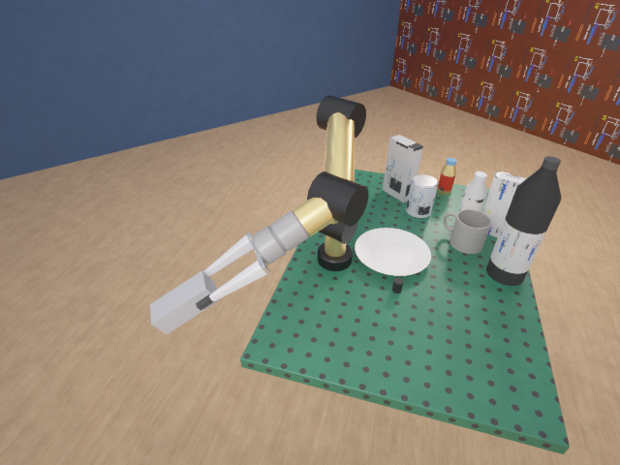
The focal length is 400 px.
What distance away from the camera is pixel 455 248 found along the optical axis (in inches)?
41.69

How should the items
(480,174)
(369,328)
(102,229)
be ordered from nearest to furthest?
(369,328) < (480,174) < (102,229)

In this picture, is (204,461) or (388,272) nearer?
(388,272)

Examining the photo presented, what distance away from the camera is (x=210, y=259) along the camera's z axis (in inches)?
81.52

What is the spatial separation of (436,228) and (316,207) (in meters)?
0.633

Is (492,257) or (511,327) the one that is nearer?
(511,327)

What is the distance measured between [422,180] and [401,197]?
11.9 cm

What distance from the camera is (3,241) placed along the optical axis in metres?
2.159

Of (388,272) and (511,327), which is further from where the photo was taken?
(388,272)

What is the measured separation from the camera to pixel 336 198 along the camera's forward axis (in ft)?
1.965

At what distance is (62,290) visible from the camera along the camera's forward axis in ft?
6.151

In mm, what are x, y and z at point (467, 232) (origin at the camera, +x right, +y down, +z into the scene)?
(402, 1, 1013)

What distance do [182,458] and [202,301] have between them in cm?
94.8

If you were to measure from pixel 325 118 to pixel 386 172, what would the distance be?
0.541 meters

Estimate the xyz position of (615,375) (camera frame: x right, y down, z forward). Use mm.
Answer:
(1197, 560, 1554)

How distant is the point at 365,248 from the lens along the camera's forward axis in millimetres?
1041

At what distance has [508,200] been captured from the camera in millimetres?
1035

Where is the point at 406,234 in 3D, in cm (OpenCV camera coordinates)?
(26.3, 0.7, 108.1)

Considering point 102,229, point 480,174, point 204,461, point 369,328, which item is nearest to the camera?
point 369,328

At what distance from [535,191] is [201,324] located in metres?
1.389

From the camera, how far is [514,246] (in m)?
0.890

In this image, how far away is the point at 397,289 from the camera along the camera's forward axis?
36.07 inches

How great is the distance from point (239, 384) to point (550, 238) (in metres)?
1.882
